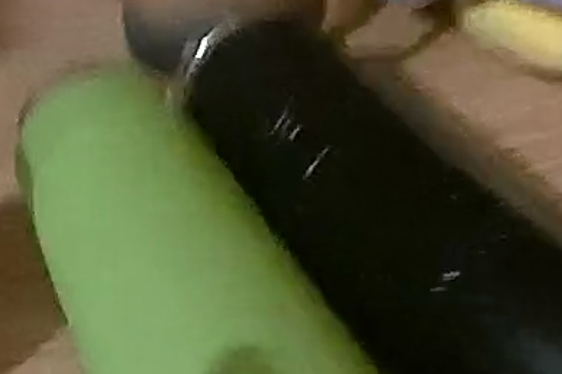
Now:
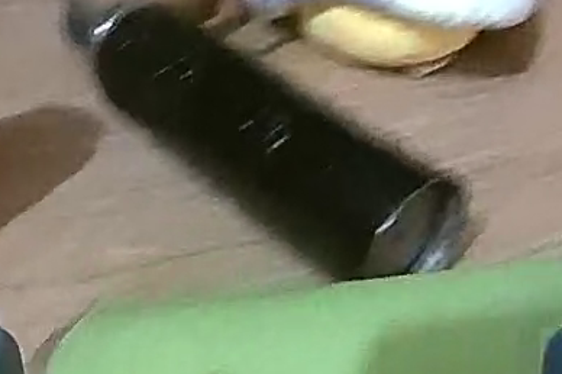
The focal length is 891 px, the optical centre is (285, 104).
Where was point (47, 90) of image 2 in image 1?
hidden
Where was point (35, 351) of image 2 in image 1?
out of view
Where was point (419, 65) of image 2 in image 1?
out of view
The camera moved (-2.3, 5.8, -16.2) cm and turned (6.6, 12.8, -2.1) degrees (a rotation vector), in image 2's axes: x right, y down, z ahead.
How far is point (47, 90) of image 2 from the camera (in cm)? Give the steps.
In image 1: hidden, so can't triangulate
Depth by eye ≈ 48.7 cm
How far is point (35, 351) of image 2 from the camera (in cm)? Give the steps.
In image 1: out of view, so can't triangulate
Depth by eye ≈ 31.4 cm
